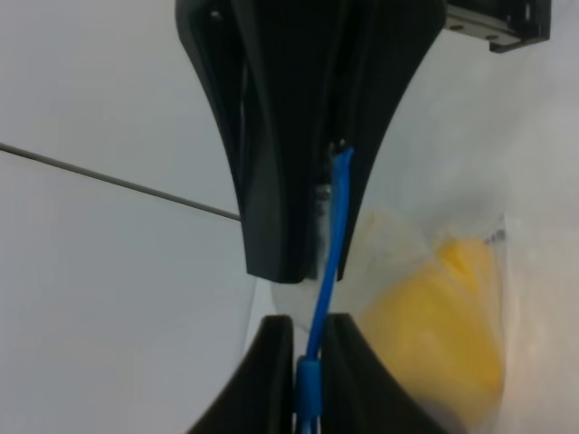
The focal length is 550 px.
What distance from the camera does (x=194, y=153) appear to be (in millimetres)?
563

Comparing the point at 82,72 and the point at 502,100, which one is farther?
the point at 82,72

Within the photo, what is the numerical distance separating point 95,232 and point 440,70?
339mm

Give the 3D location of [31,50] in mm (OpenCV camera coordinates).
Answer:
(-229, -146, 494)

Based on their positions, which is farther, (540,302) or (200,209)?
(200,209)

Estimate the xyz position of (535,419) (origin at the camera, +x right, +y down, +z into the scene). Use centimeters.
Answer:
(10.8, 9.0, 24.3)

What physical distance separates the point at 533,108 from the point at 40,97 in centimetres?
41.0

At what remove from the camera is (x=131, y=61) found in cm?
53.0

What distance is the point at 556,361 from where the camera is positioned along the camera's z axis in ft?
0.796

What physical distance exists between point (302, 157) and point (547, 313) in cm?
16.9

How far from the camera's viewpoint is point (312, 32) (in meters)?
0.135

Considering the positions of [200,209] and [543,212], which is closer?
[543,212]

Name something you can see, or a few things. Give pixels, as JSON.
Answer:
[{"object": "yellow fruit", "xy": [452, 316]}, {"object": "strip", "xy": [336, 231]}]

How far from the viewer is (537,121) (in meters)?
0.296

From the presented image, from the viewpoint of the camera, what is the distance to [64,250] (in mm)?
508

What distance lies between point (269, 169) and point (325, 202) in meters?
0.018

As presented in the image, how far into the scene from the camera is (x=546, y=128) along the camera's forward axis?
0.947 feet

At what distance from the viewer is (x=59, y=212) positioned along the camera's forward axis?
0.508 m
